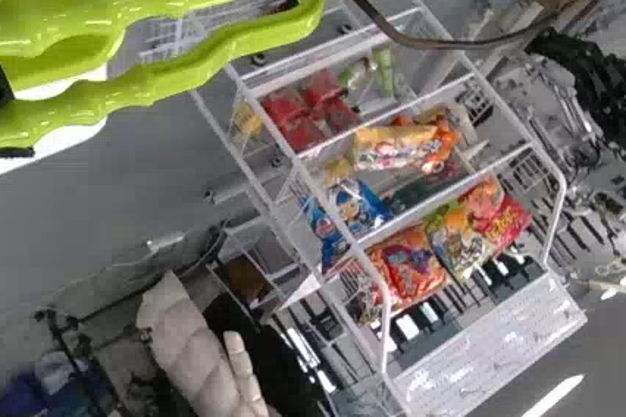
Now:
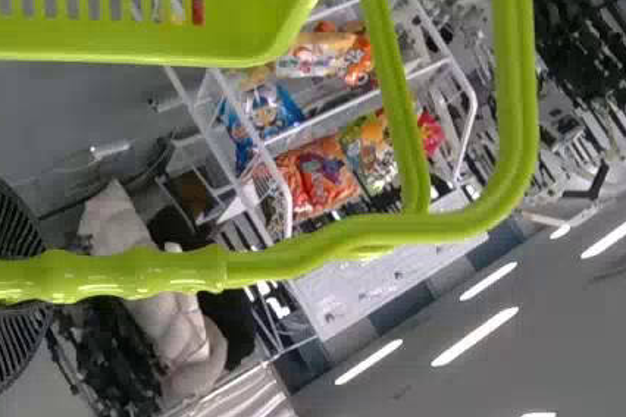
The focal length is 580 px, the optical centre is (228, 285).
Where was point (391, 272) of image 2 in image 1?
[489, 364]
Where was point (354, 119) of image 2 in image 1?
[437, 208]
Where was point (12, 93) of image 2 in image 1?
[79, 196]
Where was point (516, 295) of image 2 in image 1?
[579, 362]
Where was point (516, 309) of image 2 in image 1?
[581, 376]
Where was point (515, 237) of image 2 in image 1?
hidden
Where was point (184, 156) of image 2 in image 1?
[236, 242]
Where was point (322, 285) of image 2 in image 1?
[420, 382]
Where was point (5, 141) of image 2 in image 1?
[69, 242]
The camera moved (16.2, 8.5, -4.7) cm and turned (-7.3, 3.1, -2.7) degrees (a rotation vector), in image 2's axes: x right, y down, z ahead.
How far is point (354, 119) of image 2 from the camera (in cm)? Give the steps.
Match in image 1: (437, 208)
Lens distortion: small
With the camera's turn undone = (437, 208) rotated by (7.3, -3.1, 2.7) degrees = (412, 143)
Parallax in x = 412 - 354 = 58 px
Pixels from centre = 412 - 228 = 184 px
Depth = (focal length * move right - pixels from centre * move ahead) / parallax = (580 * 16.2 - 184 * (-4.7)) / 58 = (9396 - (-864.8)) / 58 = 10260.8 / 58 = 176.9 cm
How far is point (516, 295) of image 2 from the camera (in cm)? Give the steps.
Match in image 1: (579, 362)
Lens distortion: small
With the camera's turn undone = (579, 362) rotated by (7.3, -3.1, 2.7) degrees = (532, 302)
Parallax in x = 532 - 516 = 16 px
Pixels from centre = 532 - 228 = 304 px
Depth = (focal length * move right - pixels from centre * move ahead) / parallax = (580 * 16.2 - 304 * (-4.7)) / 16 = (9396 - (-1428.8)) / 16 = 10824.8 / 16 = 676.5 cm
